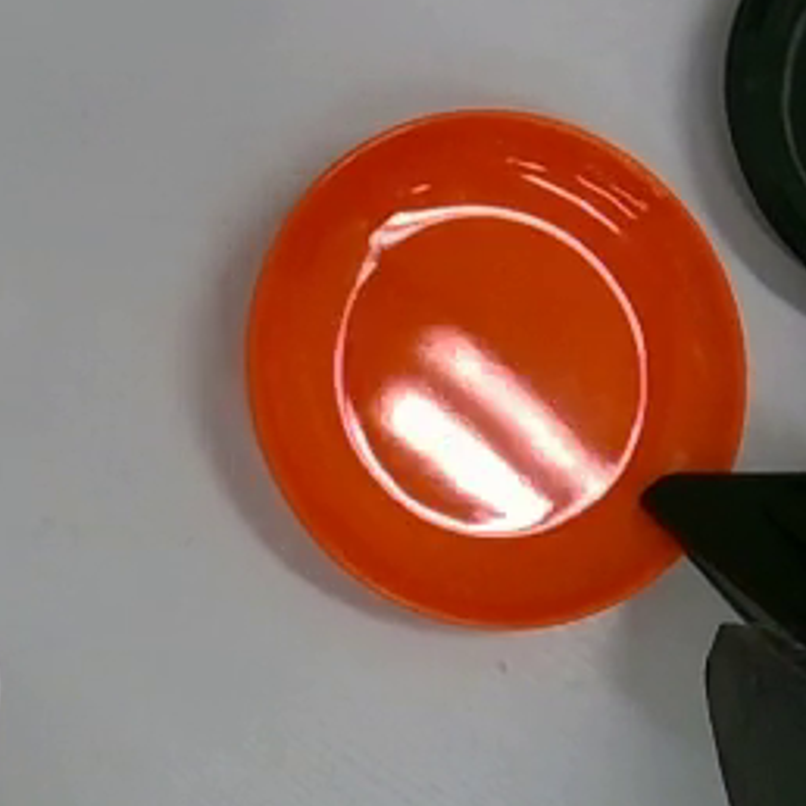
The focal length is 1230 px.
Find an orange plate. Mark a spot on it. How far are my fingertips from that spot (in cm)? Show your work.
Where the fingertips would meet: pixel (341, 651), depth ≈ 14.9 cm
Orange plate: pixel (495, 329), depth ≈ 36.5 cm
Forward = object depth - fingertip depth = 36.5 - 14.9 = 21.6 cm
Right of the fingertips ≈ 3.7 cm
Down from the fingertips ≈ -7.2 cm
Distance = √(forward² + right² + down²) = √(21.6² + 3.7² + (-7.2)²) = 23.1 cm
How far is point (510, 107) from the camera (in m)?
0.38
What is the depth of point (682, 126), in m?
0.39
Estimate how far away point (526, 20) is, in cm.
38.3
